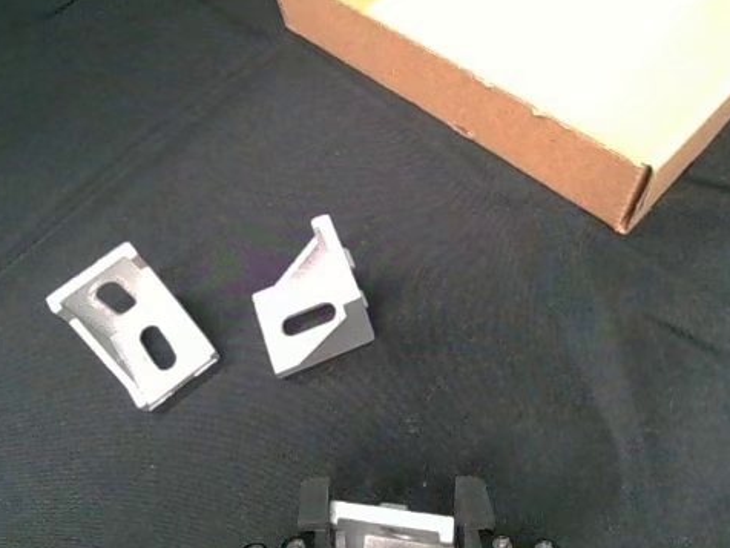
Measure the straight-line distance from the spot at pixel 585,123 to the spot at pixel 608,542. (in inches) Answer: They're about 6.7 in apart.
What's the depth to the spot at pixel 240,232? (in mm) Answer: It's about 261 mm away.
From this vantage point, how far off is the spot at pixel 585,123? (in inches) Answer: 10.5 in.
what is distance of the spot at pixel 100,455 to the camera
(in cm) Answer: I'd say 22.4 cm.
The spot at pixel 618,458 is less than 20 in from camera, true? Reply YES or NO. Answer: YES
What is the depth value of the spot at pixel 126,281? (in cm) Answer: I'd say 21.9 cm.
